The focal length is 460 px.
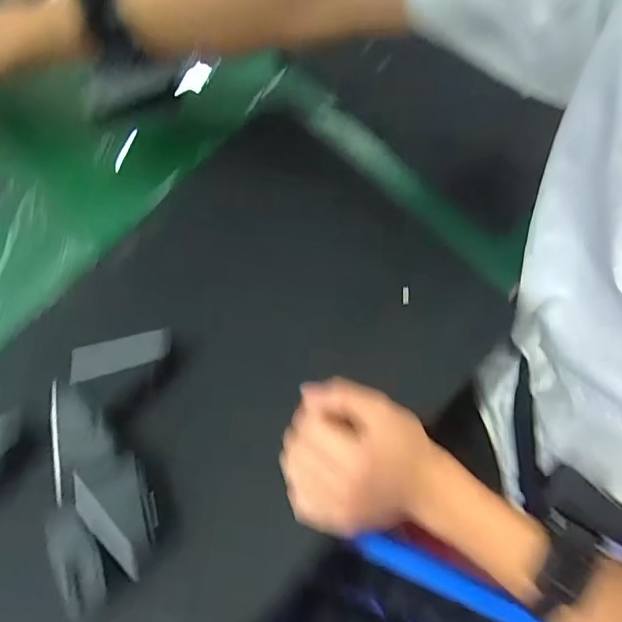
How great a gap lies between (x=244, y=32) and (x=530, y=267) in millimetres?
359

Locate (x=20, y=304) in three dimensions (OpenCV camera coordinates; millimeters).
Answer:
(-262, -6, 412)

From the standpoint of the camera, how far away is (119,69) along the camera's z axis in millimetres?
355

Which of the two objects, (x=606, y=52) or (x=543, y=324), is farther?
(x=543, y=324)

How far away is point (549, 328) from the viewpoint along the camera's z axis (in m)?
0.41

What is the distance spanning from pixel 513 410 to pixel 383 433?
23.8 centimetres

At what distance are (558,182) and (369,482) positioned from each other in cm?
24.9

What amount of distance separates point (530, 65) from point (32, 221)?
0.42m

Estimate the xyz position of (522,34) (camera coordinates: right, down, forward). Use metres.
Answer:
(0.120, -0.157, 0.260)

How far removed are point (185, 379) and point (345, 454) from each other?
0.544ft

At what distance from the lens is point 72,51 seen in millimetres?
351

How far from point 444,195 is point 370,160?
7.5 cm

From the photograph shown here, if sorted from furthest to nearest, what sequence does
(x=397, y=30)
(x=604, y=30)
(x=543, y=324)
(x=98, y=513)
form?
(x=543, y=324)
(x=98, y=513)
(x=397, y=30)
(x=604, y=30)

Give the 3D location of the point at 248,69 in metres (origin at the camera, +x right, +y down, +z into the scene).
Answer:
(-0.054, -0.210, 0.397)

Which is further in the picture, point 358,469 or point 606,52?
point 358,469

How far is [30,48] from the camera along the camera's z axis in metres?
0.36

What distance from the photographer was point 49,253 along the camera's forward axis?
1.388 feet

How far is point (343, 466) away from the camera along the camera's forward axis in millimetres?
319

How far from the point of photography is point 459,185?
40.5 centimetres

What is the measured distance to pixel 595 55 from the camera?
25.1 centimetres

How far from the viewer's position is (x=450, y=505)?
324 millimetres

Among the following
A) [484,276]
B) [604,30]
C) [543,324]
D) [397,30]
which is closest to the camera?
[604,30]
